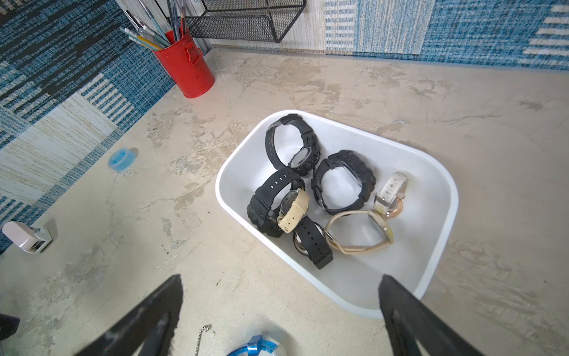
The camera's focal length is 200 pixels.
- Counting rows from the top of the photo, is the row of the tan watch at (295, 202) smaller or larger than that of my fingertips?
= Smaller.
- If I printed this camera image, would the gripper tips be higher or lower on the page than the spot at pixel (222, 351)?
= Higher.
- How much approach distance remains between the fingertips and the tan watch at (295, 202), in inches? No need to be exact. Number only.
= 5
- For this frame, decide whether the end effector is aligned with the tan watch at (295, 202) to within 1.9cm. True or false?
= False.
